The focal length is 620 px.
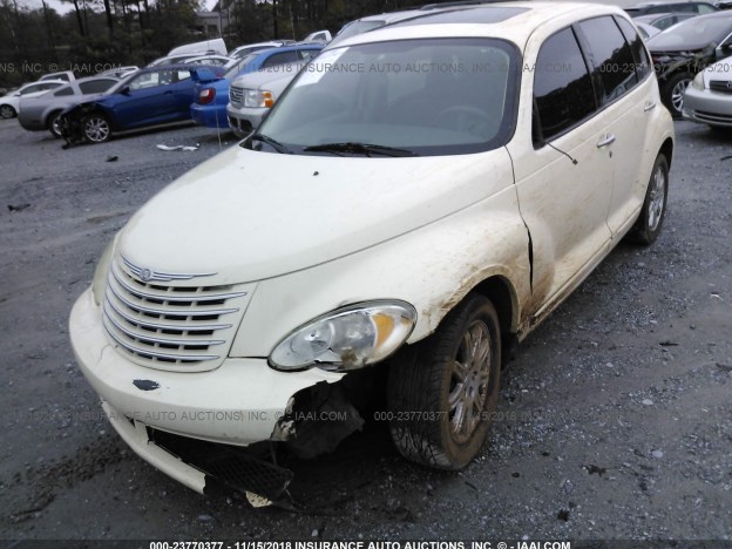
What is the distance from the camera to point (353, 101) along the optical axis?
136 inches

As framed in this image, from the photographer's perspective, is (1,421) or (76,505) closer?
(76,505)

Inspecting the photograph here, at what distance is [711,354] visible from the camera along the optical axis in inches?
139

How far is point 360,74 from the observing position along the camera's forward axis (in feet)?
11.7

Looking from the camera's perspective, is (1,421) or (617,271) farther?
(617,271)

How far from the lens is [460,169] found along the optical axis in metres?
2.75

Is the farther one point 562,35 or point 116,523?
point 562,35

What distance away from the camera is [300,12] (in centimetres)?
5224

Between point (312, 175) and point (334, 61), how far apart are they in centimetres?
125

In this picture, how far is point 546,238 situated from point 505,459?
1.10 meters

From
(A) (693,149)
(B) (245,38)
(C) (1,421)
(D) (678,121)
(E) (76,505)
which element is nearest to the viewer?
(E) (76,505)

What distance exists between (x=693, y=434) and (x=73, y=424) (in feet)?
10.1

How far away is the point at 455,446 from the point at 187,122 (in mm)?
13523

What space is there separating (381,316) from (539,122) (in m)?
1.53

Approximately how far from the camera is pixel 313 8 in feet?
172

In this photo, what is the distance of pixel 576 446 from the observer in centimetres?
285

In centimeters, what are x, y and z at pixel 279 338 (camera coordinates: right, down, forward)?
(-31, 23, 223)

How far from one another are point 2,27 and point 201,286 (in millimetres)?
48910

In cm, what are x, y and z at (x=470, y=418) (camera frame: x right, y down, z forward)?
(46, 63, 273)

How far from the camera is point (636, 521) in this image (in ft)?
7.92

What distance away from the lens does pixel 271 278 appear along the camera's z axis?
2293mm

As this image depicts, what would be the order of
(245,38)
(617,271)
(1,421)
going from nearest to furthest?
(1,421) → (617,271) → (245,38)

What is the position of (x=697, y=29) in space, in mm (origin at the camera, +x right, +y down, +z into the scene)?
(5563, -4106, 10414)
